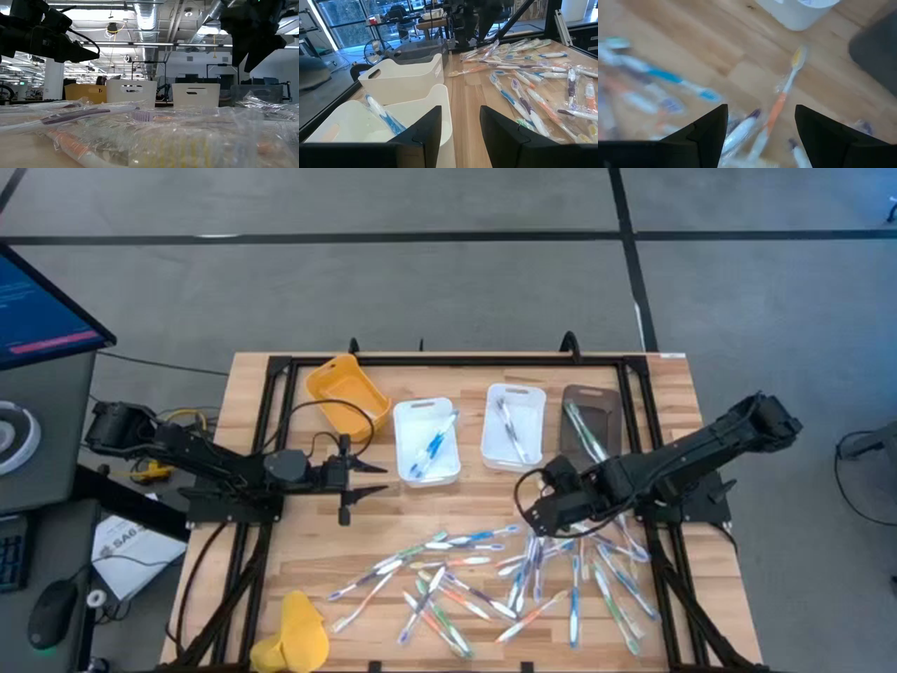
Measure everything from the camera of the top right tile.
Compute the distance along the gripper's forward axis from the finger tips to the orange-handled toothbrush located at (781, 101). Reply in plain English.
The forward distance from the fingertips along the approach axis to the orange-handled toothbrush located at (781, 101) is 8.9 cm.
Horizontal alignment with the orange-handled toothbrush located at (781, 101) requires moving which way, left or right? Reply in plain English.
Horizontally, the orange-handled toothbrush located at (781, 101) is offset from the gripper to the right.
